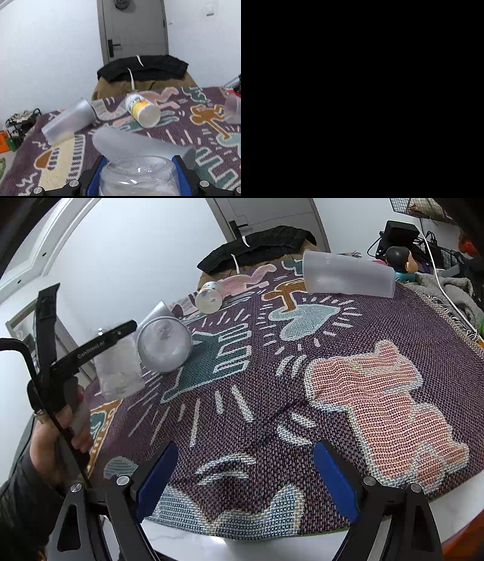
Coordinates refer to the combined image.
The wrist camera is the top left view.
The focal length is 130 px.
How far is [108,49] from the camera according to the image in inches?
61.98

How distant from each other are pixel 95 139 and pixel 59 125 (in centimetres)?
14.4

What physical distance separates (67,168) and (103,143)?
0.105 metres

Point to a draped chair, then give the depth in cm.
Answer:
[144,71], 68.3 cm

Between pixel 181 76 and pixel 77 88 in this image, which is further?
pixel 77 88

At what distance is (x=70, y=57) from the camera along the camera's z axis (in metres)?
1.530

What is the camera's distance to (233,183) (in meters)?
0.117

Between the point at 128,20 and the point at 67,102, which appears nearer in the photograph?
the point at 128,20

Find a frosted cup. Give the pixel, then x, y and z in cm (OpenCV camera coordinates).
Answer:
[144, 148], at (3.0, 6.4, 15.9)

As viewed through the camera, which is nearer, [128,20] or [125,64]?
[125,64]

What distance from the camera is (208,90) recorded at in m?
0.481

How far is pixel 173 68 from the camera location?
0.628 m

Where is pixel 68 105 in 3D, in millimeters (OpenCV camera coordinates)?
(-715, 72, 1702)

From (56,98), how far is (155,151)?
69.27 inches

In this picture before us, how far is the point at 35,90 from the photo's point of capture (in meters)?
1.547

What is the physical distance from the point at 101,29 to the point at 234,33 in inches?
54.57

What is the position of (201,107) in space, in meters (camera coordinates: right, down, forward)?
(0.272, 0.022, 0.385)

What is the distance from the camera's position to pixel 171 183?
7.1 centimetres

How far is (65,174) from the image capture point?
213 millimetres
